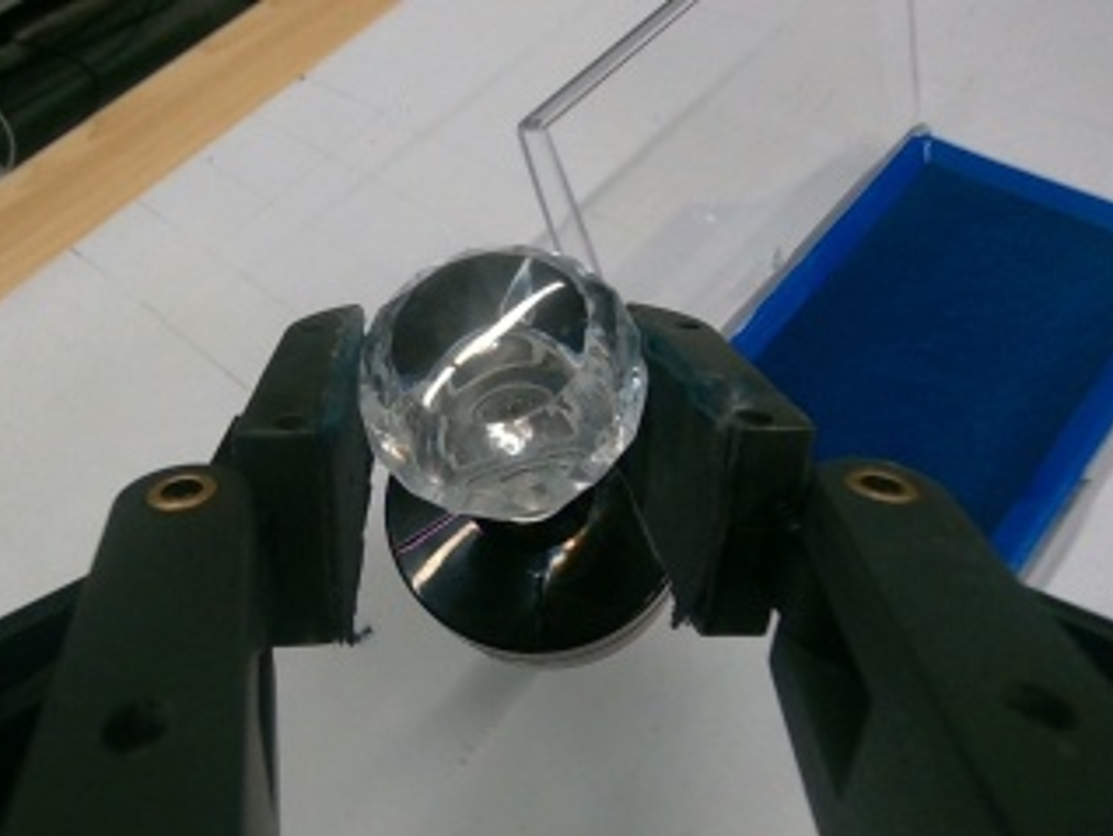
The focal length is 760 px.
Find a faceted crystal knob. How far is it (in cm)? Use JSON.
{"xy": [502, 369], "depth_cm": 9.5}
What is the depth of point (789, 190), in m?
0.25
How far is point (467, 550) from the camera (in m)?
0.12
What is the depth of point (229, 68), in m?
0.37
